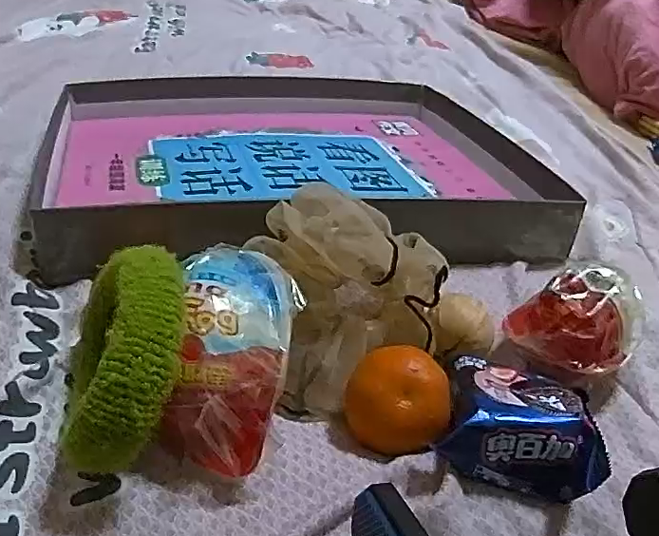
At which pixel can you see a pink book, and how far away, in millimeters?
(270, 161), 376 millimeters

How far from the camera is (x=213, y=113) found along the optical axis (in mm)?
447

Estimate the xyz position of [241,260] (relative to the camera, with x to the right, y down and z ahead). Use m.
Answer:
(-0.030, -0.002, 0.197)

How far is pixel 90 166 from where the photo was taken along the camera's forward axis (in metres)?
0.343

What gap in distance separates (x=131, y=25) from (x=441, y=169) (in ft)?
1.487

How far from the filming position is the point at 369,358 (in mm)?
208

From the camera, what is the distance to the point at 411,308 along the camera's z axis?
0.228m

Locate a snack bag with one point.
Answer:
[233,366]

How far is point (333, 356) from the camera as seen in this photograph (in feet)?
0.712

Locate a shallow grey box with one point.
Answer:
(176, 234)

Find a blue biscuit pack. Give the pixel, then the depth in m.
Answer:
[523, 440], 0.186 m

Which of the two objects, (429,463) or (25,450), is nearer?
(25,450)

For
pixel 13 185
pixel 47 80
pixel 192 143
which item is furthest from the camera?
pixel 47 80

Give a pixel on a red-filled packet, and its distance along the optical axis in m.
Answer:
(576, 320), 0.235 m

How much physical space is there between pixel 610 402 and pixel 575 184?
26.7 centimetres

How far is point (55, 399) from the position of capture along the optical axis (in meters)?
0.190

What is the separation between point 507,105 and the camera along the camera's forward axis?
1.993ft

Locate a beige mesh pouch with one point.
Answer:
[343,279]

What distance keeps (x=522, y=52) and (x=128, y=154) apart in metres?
0.780

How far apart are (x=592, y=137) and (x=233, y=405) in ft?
1.763

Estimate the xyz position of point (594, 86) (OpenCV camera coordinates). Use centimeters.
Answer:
(41.1, -27.2, 78.9)

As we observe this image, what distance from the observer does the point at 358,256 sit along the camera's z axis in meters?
0.218

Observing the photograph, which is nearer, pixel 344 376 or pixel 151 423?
pixel 151 423
